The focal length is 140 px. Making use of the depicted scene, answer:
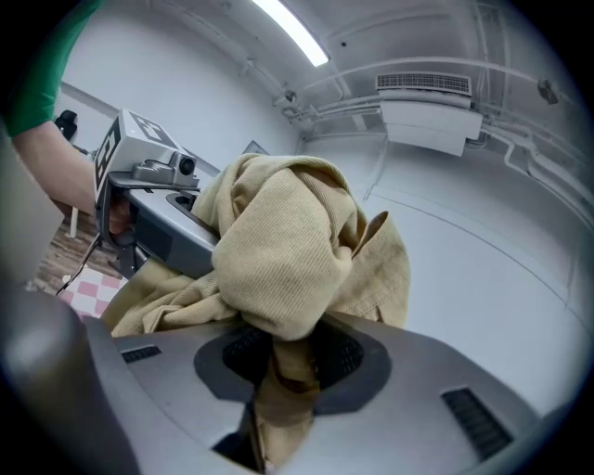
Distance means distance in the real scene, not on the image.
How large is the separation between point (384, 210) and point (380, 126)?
139.2 cm

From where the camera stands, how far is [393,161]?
4.673ft

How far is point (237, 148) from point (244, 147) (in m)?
0.133

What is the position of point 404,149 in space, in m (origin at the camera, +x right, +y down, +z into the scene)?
(1.397, -1.184, 1.356)

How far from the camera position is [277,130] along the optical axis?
7.186 feet

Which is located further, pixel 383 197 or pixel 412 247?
pixel 383 197

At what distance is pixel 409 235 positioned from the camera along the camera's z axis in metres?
1.128

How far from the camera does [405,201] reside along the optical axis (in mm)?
1234

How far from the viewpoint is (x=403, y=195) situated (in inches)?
49.65

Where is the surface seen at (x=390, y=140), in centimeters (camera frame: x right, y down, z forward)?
(114.6, -122.9, 130.0)

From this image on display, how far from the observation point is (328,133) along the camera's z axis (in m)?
2.171

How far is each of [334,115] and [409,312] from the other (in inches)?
104.71

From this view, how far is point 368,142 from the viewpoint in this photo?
1.696 metres

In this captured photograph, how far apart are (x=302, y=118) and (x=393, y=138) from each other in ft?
5.331

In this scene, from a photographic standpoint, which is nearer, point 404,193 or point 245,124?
point 404,193

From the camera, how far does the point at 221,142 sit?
179.3 cm

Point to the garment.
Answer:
(277, 250)

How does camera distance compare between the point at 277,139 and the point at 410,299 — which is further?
the point at 277,139
